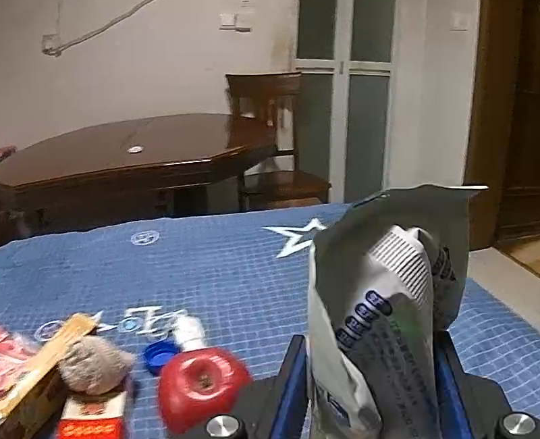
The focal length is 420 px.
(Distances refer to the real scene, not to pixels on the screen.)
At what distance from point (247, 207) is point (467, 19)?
1526 mm

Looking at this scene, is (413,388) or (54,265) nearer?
(413,388)

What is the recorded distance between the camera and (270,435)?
0.075 m

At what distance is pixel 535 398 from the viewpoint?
0.270 m

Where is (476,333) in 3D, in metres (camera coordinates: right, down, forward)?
(0.203, 0.115, 0.366)

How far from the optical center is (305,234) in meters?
0.629

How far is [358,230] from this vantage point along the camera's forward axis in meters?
0.098

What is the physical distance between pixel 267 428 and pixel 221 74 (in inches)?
89.31

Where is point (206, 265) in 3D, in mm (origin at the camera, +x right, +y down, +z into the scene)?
(-87, 59, 552)

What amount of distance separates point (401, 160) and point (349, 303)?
2647 millimetres

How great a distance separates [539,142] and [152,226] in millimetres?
2387

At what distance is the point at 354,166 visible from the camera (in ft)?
8.563

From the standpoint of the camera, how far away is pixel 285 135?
2336 millimetres

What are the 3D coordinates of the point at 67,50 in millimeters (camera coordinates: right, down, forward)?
(-1147, -898, 1935)

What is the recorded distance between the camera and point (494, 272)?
193.9 centimetres

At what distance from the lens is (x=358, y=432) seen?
0.093 meters

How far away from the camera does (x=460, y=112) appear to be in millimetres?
2039

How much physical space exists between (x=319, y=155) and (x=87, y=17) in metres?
1.631

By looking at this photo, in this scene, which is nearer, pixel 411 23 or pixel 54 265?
pixel 54 265

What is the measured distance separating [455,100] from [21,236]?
236.2cm

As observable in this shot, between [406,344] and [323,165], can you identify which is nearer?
[406,344]

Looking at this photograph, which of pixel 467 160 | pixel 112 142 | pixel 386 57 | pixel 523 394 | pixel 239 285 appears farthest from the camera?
pixel 386 57

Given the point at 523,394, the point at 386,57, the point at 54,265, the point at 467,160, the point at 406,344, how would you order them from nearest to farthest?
the point at 406,344
the point at 523,394
the point at 54,265
the point at 467,160
the point at 386,57
